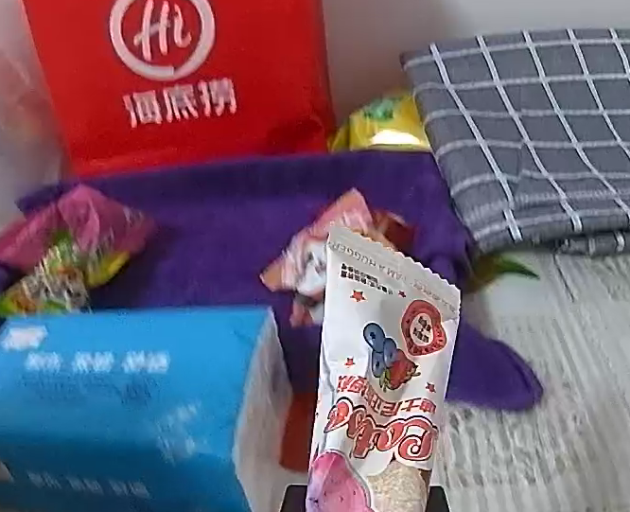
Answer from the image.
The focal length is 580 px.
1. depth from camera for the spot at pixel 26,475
Approx. 23.3 centimeters.
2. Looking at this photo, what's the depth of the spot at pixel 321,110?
Approx. 46.2 centimeters.
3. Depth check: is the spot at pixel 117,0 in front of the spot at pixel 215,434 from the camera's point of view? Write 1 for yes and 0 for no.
0
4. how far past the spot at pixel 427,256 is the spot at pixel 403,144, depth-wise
Approx. 11.9 centimeters.
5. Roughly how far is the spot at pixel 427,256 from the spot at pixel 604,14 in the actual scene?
Approx. 35.8 centimeters.
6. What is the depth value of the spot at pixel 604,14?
Approx. 48.7 centimeters.
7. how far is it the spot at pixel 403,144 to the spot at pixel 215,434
Approx. 30.6 centimeters.
